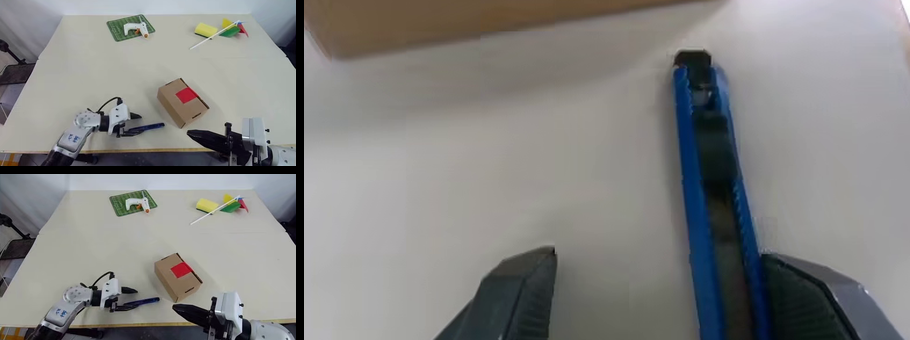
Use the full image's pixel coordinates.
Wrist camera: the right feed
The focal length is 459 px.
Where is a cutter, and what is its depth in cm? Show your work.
Location: (715, 248)
Edges: (693, 291), (763, 278)
Apparent span = sqrt((763 - 693)^2 + (291 - 278)^2) = 71 px
Real span ≈ 1.5 cm
Distance from the camera = focal length * real span / apparent span = 459 * 1.5 / 71 = 9.7 cm
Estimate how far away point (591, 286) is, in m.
0.101
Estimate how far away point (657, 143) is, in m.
0.117
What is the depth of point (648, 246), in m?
0.105
